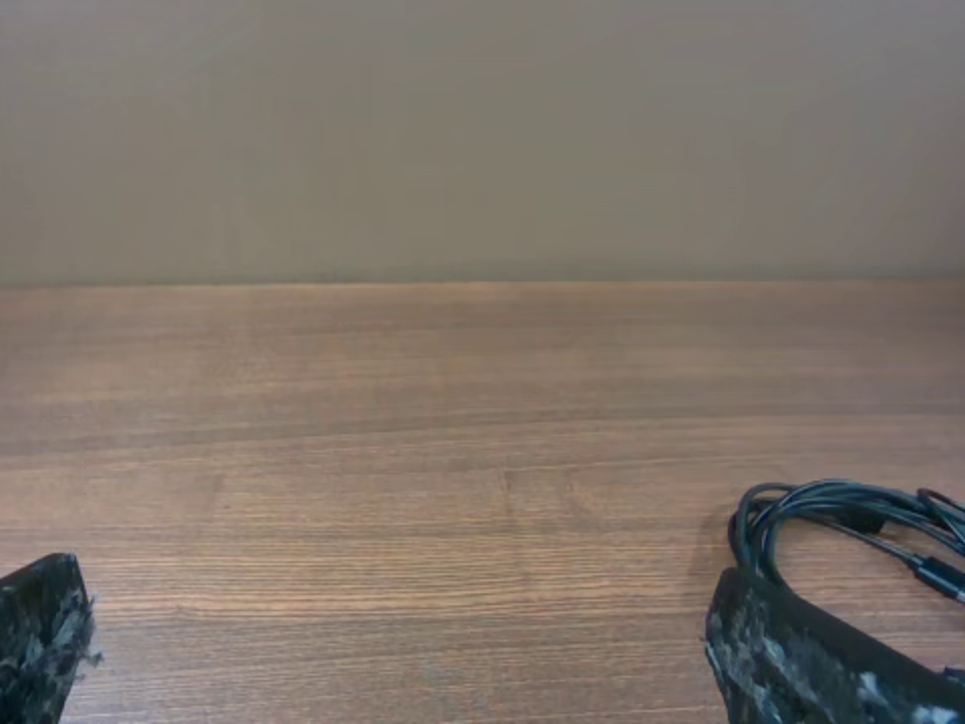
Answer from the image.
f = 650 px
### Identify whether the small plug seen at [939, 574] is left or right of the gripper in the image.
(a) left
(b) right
(b) right

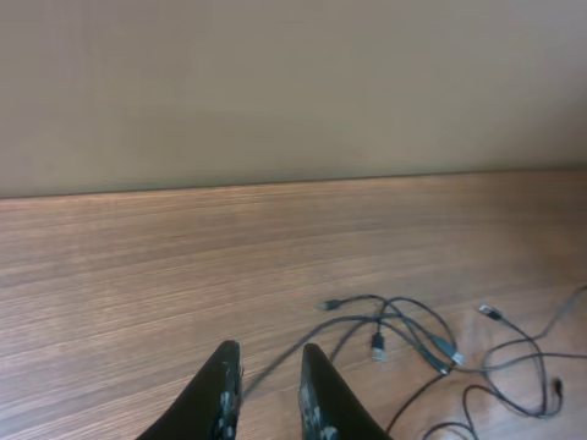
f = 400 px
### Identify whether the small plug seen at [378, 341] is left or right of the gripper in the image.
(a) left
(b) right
(b) right

